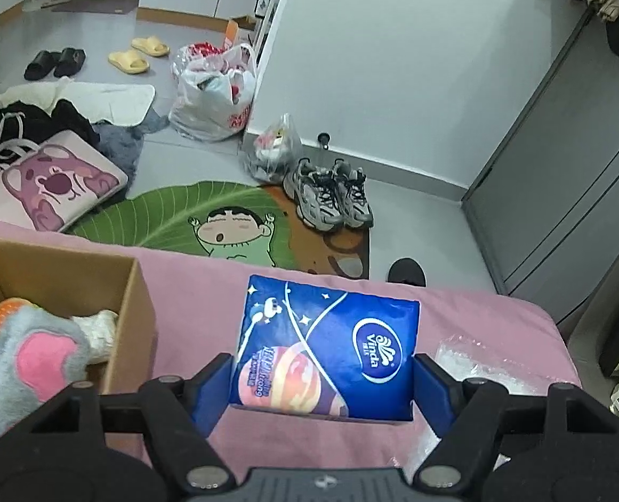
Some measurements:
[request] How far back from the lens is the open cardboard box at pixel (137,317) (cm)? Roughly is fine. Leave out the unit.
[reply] 25
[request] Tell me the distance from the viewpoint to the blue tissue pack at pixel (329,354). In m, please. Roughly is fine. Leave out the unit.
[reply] 0.13
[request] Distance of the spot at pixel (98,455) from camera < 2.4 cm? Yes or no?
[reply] No
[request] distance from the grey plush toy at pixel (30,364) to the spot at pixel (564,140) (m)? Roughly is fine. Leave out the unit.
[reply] 1.36
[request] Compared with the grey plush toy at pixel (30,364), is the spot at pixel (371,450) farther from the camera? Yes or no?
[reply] Yes
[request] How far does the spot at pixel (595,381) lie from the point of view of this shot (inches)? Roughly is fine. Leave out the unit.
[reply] 19
